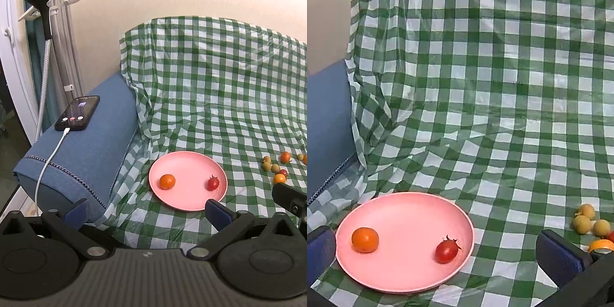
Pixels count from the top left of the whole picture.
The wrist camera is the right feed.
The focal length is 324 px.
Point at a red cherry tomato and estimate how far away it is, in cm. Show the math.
Position in the image: (446, 251)
Endpoints: (437, 261), (456, 239)
Size in the image = √((456 - 437)² + (261 - 239)²) = 29 px
True size ≈ 3.9 cm
Depth = focal length × true size / size in the image = 324 × 3.9 / 29 = 43.6 cm
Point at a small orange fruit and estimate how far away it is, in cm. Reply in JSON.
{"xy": [365, 239], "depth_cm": 42.8}
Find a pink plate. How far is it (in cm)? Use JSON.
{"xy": [406, 216], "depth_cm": 50.1}
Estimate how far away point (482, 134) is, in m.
0.701
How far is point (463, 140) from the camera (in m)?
0.687
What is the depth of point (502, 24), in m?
0.706
